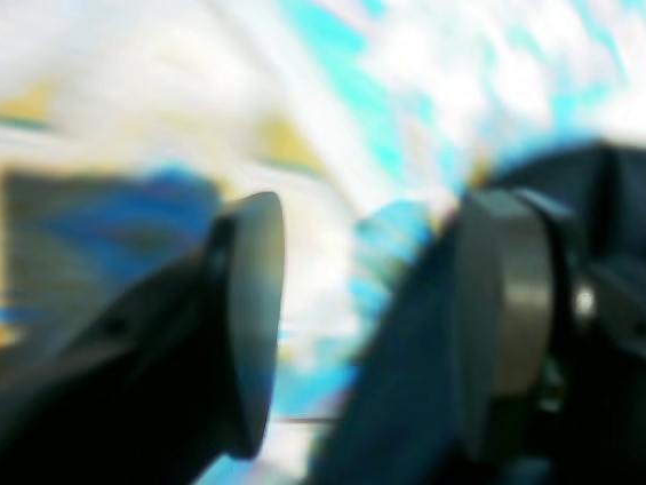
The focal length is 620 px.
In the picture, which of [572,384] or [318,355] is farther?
[318,355]

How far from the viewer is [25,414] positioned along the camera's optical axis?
6.7 cm

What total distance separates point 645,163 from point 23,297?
141mm

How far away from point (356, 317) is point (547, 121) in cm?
6.4

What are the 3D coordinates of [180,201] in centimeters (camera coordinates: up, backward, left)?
(0.8, -12.7, 2.8)

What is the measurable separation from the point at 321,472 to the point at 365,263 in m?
0.045

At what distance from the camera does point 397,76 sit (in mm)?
137

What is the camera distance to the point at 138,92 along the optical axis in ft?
0.417

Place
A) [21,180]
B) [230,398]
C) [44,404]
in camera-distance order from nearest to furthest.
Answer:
[44,404] < [230,398] < [21,180]

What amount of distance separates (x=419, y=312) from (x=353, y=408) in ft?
0.082

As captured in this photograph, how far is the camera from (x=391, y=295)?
13.4 cm

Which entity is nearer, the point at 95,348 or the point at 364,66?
the point at 95,348

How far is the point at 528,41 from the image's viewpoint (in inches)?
5.63

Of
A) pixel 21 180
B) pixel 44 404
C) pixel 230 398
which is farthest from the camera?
pixel 21 180

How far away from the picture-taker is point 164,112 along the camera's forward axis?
0.128 metres

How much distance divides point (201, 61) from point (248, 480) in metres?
0.086

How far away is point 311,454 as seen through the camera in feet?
0.427

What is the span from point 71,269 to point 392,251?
63 mm

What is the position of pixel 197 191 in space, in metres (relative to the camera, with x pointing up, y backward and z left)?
(0.010, -0.127, 0.024)

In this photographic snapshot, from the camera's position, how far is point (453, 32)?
5.50 inches

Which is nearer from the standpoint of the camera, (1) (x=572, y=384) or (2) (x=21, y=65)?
(1) (x=572, y=384)

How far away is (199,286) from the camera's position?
0.302 ft

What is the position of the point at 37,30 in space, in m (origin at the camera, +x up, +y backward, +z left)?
(0.039, -0.125, 0.053)
